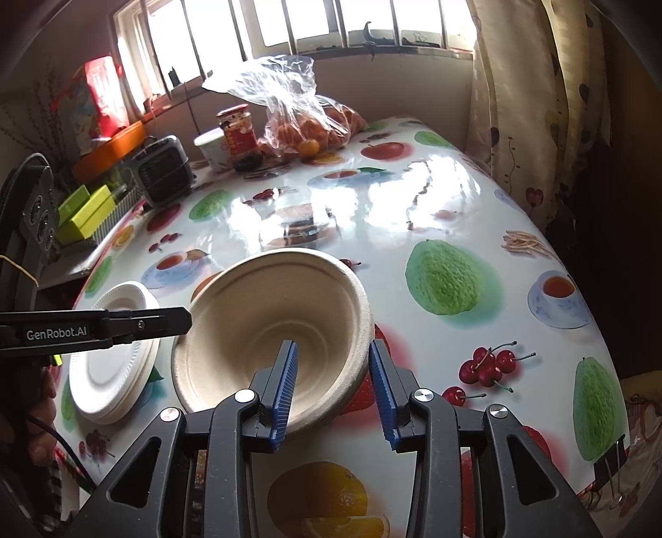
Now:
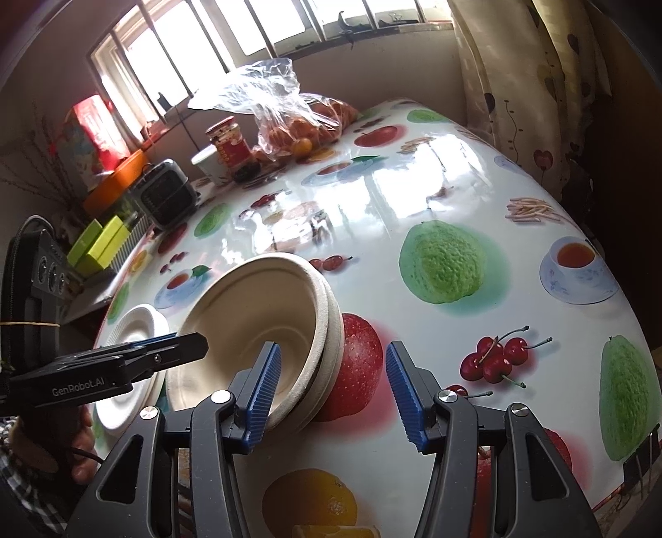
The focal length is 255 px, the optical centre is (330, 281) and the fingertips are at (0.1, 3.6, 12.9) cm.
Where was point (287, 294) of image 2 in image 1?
[308, 290]
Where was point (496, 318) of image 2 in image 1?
[490, 332]
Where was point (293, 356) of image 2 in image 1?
[310, 351]
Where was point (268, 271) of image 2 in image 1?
[291, 265]
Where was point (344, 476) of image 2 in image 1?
[354, 468]
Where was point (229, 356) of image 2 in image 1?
[237, 346]
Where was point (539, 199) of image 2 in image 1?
[531, 235]
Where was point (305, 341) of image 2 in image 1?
[321, 337]
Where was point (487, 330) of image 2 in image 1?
[482, 342]
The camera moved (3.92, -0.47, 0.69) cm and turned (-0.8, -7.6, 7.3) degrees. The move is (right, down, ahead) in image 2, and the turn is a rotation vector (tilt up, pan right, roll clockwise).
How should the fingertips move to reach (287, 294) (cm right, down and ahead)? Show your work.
Same point in image 1: (308, 290)
Lens distortion: small
Without the rotation = (308, 290) rotated by (0.8, 7.6, -7.3) degrees = (343, 287)
Shift in x = 343 − 287 = 56 px
Pixels from centre = 343 − 330 = 13 px
Depth = (focal length × move right − pixels from centre × move ahead) ÷ shift = (255 × 3.92 − 13 × 0.69) ÷ 56 = (999.6 − 8.97) ÷ 56 = 990.63 ÷ 56 = 17.7 cm
Right of the camera = (x − centre x) × depth ÷ focal length = (287 − 330) × 17.7 ÷ 255 = -3.0 cm
Down from the camera = (y − centre y) × depth ÷ focal length = (294 − 281) × 17.7 ÷ 255 = 0.9 cm
Offset = (right, down, depth) − fingertips = (-3.0, 0.9, 17.7) − (0.1, 3.6, 12.9) = (-3.1, -2.7, 4.8) cm
Between the fingers? no
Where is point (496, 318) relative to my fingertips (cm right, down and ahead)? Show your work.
Same point in image 1: (490, 332)
Lens distortion: too large to triangulate
Depth by eye ≈ 14.6 cm
Right of the camera ≈ 11.3 cm
Down from the camera ≈ 2.5 cm
Offset = (right, down, depth) − fingertips = (11.3, 2.5, 14.6) − (0.1, 3.6, 12.9) = (11.2, -1.1, 1.7) cm
Between the fingers? no
